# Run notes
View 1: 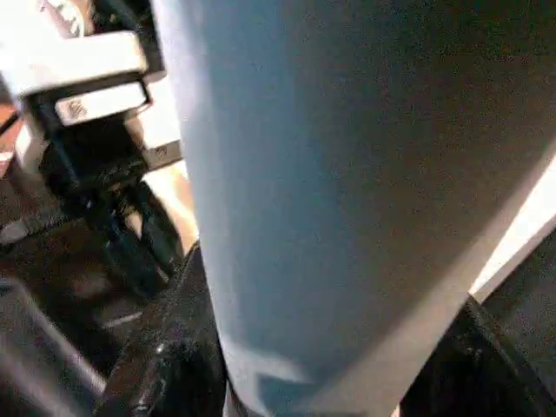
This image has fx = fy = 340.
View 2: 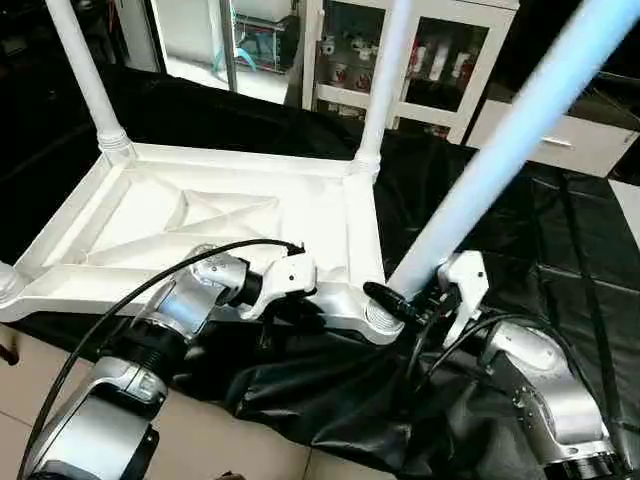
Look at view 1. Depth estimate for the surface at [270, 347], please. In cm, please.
6.4
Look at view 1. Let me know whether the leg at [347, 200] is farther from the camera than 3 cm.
Yes
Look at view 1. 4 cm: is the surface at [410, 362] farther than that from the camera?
Yes
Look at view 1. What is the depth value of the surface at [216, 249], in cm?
5.9
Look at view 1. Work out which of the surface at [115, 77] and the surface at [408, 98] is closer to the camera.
surface at [408, 98]
